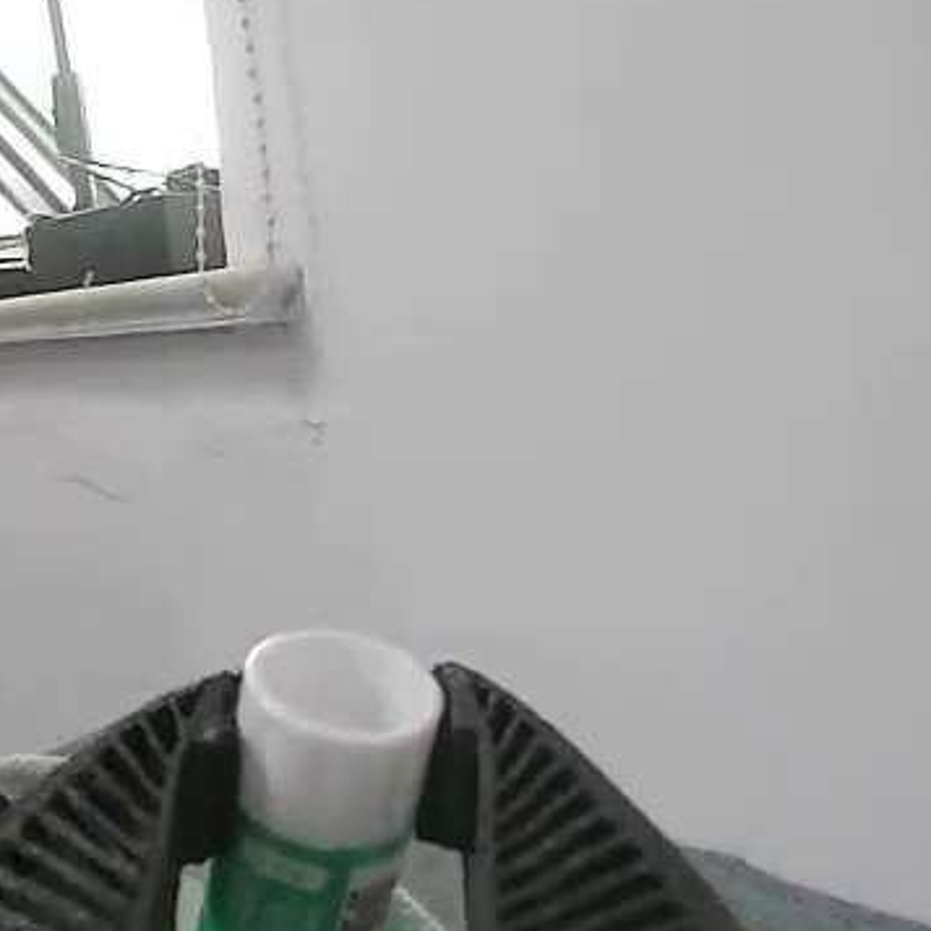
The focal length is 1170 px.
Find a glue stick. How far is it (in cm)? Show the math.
Pixel: (295, 882)
Edges: (225, 853), (394, 885)
Size in the image = sqrt((394 - 225)**2 + (885 - 853)**2) = 172 px
Actual size ~ 1.8 cm
Distance from the camera = focal length * actual size / size in the image = 1170 * 1.8 / 172 = 12.2 cm
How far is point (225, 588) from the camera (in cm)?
78.9
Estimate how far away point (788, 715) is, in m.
0.50
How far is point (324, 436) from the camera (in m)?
0.69
